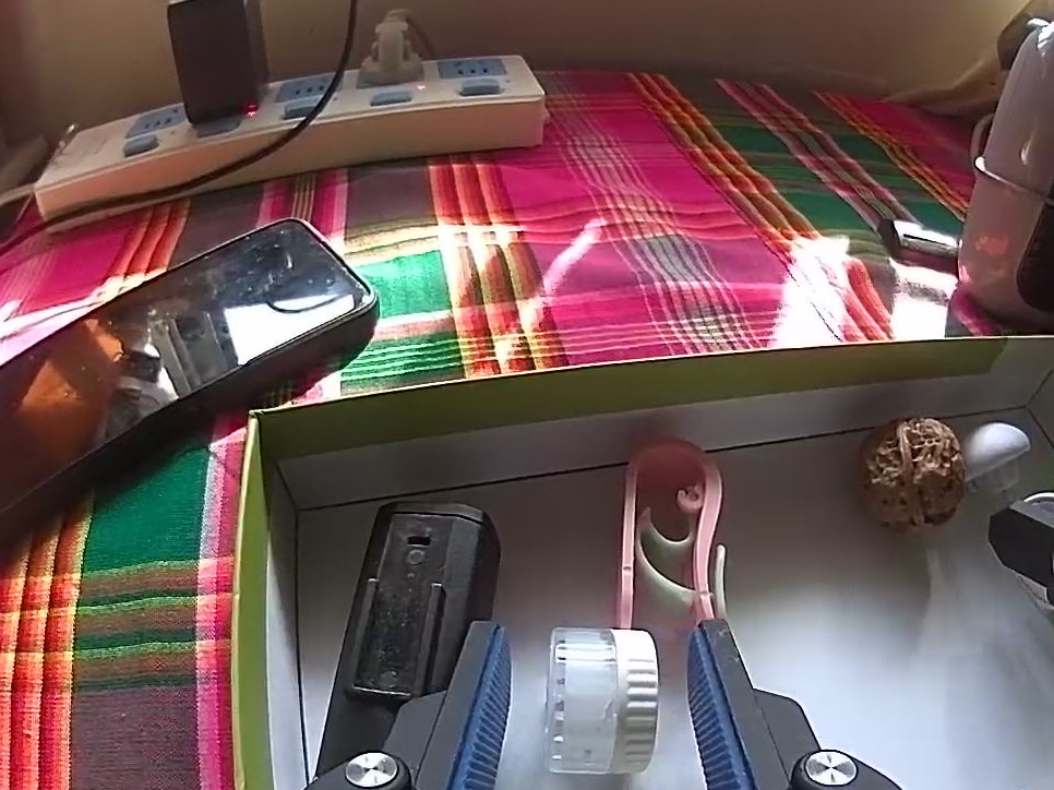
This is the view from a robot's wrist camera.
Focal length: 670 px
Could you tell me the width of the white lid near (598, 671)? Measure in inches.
0.7 in, roughly.

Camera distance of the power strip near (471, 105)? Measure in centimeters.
Roughly 26.3 cm from the viewpoint.

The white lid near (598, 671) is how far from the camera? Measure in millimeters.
Around 109 mm.

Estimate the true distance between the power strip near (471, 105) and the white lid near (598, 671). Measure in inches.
Looks like 10.0 in.

